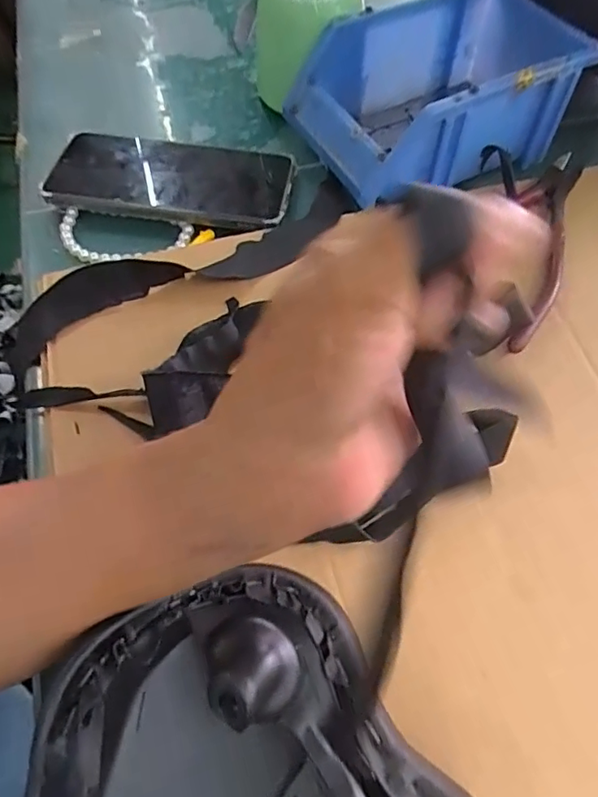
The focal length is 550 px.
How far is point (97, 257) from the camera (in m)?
0.364
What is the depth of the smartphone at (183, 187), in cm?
37.9
